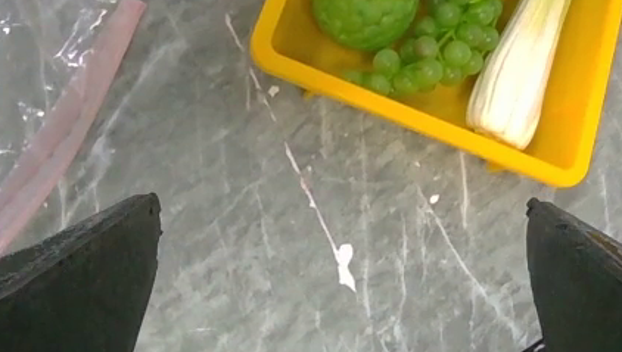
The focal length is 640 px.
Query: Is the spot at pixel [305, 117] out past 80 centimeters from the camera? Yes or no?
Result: no
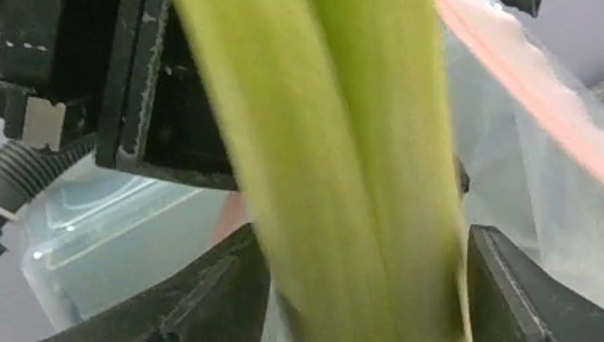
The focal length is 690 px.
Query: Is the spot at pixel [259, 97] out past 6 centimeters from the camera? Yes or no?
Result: yes
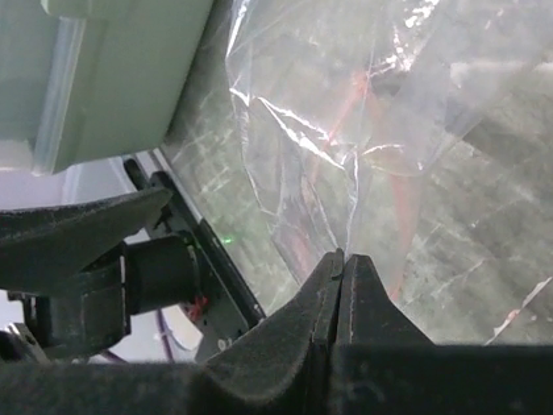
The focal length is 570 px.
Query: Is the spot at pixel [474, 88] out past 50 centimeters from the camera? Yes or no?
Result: no
